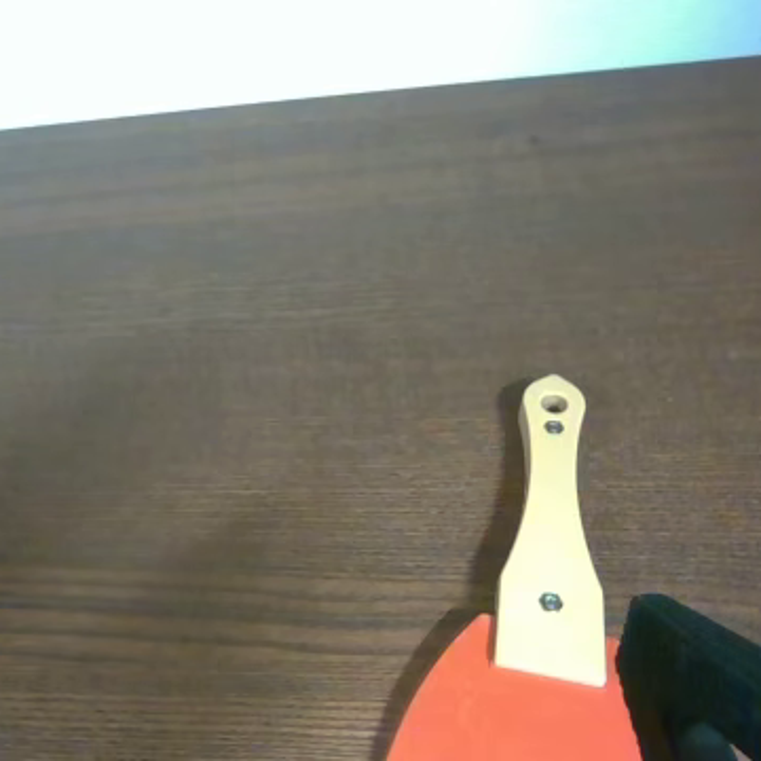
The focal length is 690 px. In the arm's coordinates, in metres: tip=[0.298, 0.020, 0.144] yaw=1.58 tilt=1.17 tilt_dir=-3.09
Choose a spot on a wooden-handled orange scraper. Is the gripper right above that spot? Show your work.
Wooden-handled orange scraper: at (552, 554)
Where the gripper would land: below the image
Gap right in the image ≈ 0.082 m
Gap up in the image ≈ 0.080 m
Image right, in the arm's axes = (cos(yaw), sin(yaw)) = (cos(1.58), sin(1.58)) = (-0.009, 1.000)
Image up, in the arm's axes = (-sin(yaw), cos(yaw)) = (-1.000, -0.009)
Move = gap right × image right + gap up × image up = 0.082 × (-0.009, 1.000) + 0.080 × (-1.000, -0.009) = (-0.081, 0.081) m
Target = tip + move = (0.298, 0.020) + (-0.081, 0.081) = (0.217, 0.101) m
Distance to move = √((-0.081)² + 0.081²) = 0.115 m
Lined up (within 0.02 m)? 0.115 ≥ 0.02, so no
